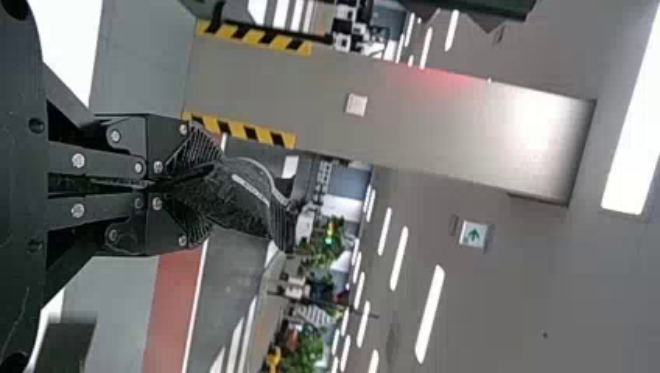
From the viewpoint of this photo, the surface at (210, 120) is 221 cm away.
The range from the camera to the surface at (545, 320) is 218 cm.
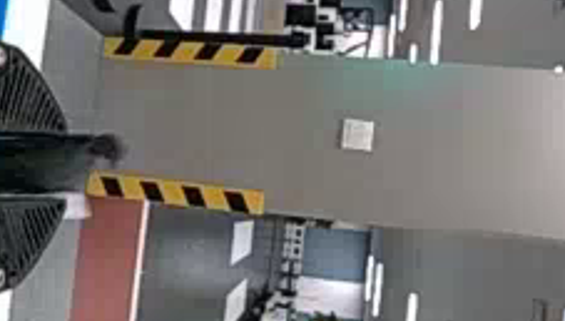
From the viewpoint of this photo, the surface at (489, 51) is 539 cm away.
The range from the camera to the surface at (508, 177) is 215 cm.
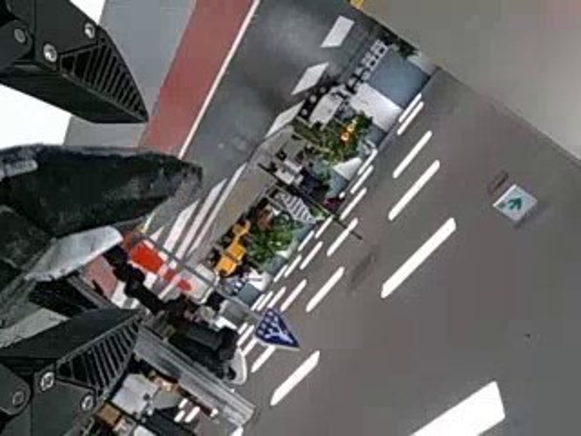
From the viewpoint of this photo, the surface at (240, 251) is 801 cm away.
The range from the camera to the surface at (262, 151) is 675 cm.
